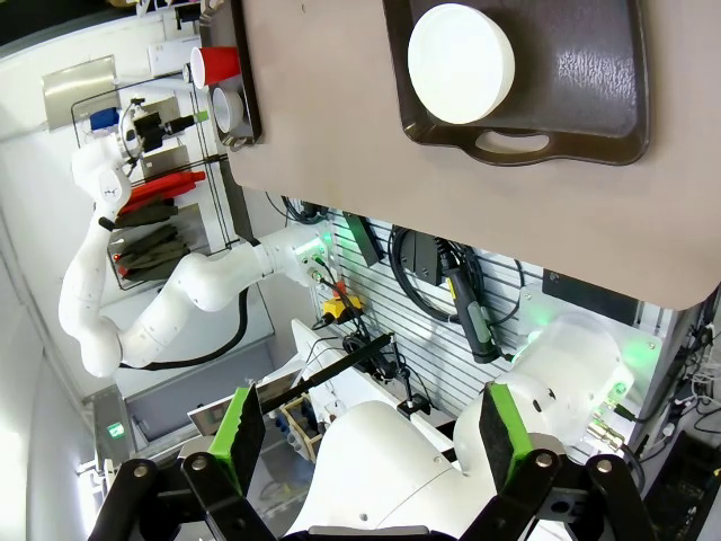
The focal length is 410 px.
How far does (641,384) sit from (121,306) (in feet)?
14.776

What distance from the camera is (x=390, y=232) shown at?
82.3 centimetres

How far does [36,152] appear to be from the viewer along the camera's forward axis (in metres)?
2.670

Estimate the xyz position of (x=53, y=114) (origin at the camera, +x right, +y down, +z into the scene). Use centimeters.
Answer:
(-273.4, -144.6, 261.6)

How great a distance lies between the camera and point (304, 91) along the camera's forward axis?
25.79 inches

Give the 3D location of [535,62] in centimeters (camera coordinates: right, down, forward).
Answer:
(15.3, -19.6, 31.1)

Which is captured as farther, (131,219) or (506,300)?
(131,219)

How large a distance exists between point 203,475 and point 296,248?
1.006 metres

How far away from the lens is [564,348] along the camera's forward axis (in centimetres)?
49.8

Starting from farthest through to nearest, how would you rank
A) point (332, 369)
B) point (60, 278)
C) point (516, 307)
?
point (60, 278)
point (332, 369)
point (516, 307)

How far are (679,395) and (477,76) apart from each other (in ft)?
4.488

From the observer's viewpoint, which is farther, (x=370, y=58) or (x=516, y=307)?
(x=516, y=307)

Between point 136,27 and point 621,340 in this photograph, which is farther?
point 136,27

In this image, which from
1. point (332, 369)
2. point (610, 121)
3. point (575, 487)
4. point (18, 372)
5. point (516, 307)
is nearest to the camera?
point (575, 487)

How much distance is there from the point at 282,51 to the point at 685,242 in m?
0.696

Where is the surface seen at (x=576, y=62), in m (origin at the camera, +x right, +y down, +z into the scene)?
(0.177, -0.183, 0.279)

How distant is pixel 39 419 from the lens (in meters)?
2.552

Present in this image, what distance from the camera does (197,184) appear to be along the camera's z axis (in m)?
4.001

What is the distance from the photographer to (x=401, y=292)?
92.4cm

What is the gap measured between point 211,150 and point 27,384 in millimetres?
2917

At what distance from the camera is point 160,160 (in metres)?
3.639

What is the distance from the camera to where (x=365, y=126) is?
55.8cm

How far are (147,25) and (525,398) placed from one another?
152.36 inches
